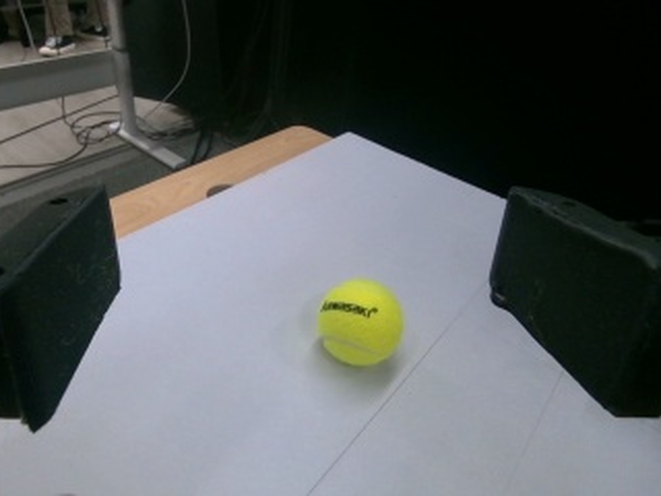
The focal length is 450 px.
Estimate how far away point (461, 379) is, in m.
0.360
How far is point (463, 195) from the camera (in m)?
0.600
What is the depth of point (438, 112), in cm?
128.4
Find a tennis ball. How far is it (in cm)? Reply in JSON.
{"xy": [360, 323], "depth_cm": 32.5}
